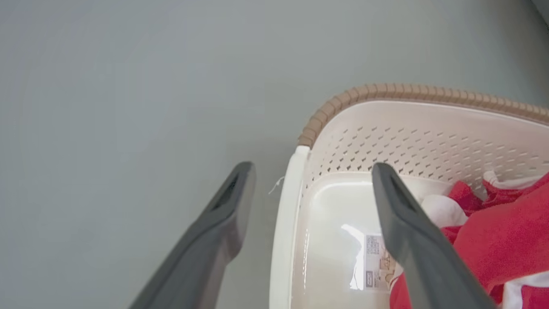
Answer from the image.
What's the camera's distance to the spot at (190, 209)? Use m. 0.299m or so.
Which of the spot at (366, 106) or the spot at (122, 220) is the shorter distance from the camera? Should be the spot at (366, 106).
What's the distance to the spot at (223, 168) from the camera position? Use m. It's about 0.315m away.
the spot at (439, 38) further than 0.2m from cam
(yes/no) yes
